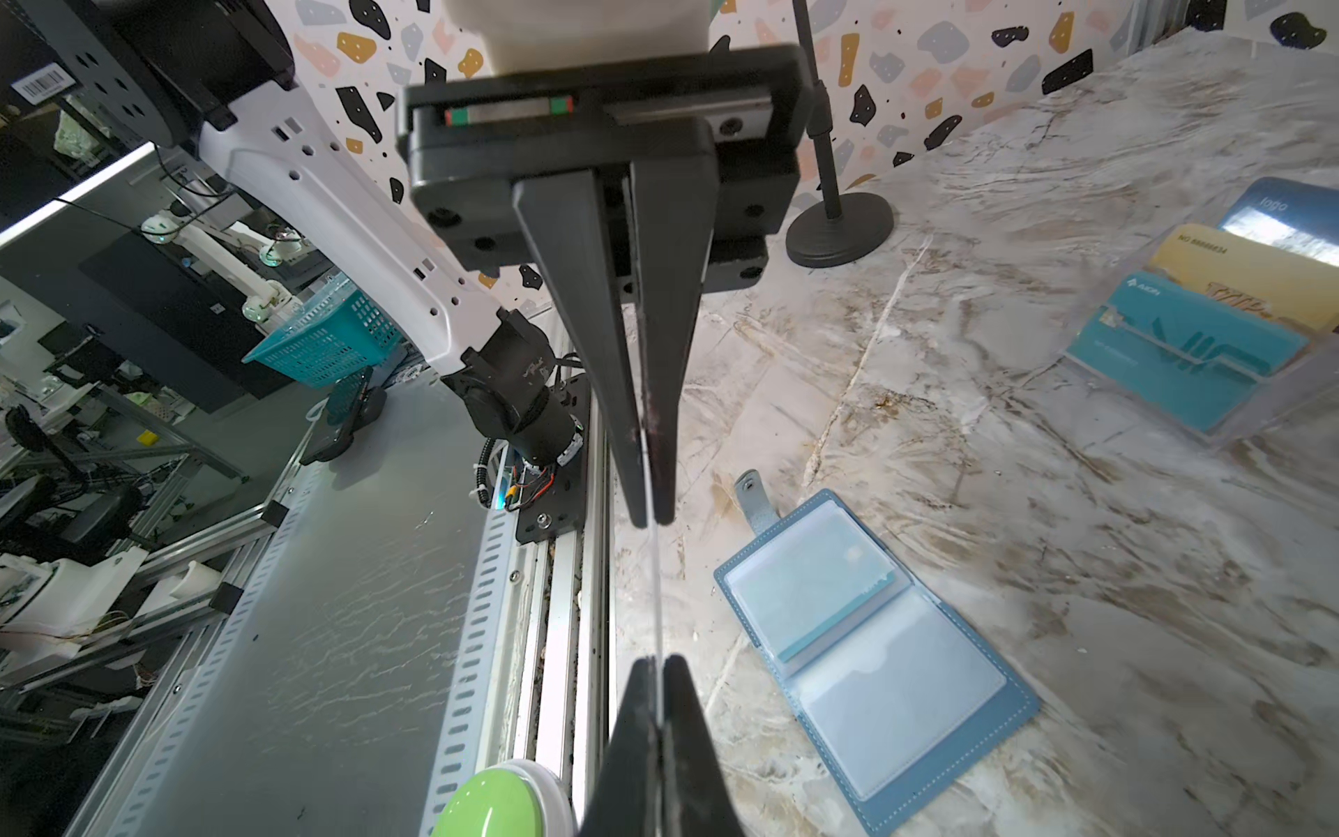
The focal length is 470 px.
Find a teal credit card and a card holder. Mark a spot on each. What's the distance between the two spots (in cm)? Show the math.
Teal credit card: at (1192, 353), depth ~ 27.0 cm
Card holder: at (904, 695), depth ~ 24.8 cm
Difference across the image ~ 24.8 cm
Depth difference = 27.0 - 24.8 = 2.2 cm
Total distance = sqrt(difference across the image**2 + depth difference**2) = sqrt(24.8**2 + 2.2**2) = 24.9 cm
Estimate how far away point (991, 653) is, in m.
0.24
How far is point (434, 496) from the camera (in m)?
0.54
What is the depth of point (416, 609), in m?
0.44
